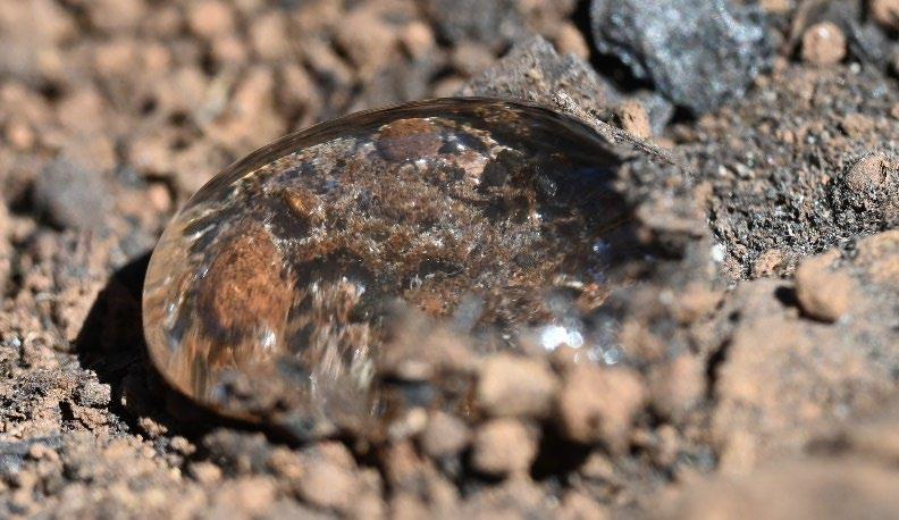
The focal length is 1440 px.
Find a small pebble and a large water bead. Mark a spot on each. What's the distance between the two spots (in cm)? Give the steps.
Small pebble: at (601, 404), depth ≈ 2.7 cm
Large water bead: at (381, 245), depth ≈ 3.2 cm
Gap in the image plane ≈ 0.5 cm
Depth gap = 3.2 - 2.7 = 0.5 cm
Total distance = √(gap in the image plane² + depth gap²) = √(0.5² + 0.5²) = 0.7 cm
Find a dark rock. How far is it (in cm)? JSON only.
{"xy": [543, 77], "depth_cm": 3.7}
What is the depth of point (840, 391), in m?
0.03
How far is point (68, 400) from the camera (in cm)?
3.4
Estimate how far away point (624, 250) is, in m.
0.03
